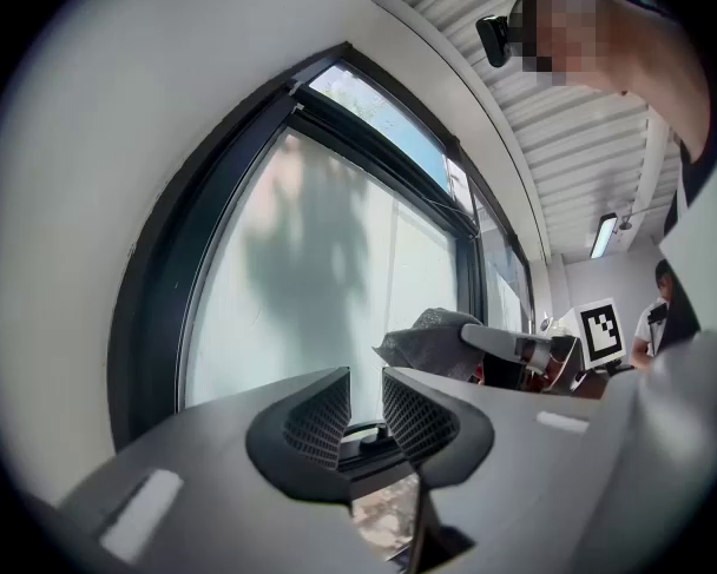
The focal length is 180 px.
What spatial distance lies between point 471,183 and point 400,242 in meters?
0.778

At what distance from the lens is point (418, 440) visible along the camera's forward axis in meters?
0.074

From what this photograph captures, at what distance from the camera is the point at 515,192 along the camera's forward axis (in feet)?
4.113

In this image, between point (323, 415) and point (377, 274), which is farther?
point (377, 274)

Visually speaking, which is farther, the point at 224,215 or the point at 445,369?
the point at 224,215

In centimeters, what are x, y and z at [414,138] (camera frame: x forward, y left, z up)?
(75.1, -29.6, 79.3)

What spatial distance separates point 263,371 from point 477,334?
1.107 ft

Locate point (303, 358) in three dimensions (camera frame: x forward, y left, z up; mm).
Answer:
(329, 107, -141)

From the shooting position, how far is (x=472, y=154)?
1.041 metres

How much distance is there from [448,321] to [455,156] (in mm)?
1255

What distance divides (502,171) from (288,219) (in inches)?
70.57

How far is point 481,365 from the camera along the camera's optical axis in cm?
18.4

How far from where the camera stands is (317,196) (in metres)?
0.389

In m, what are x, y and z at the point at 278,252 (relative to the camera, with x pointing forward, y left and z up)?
(0.327, 0.155, 0.066)

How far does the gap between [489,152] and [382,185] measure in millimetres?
1260

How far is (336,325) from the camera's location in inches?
14.90

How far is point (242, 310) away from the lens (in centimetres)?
28.0

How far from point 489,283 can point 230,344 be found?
56.39 inches

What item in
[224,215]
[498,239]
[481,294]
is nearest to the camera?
[224,215]

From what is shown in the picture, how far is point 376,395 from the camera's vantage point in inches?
16.21

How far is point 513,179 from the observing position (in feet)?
3.723

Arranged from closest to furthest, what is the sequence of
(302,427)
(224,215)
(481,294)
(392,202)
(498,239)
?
(302,427), (224,215), (392,202), (481,294), (498,239)

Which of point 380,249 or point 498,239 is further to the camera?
point 498,239
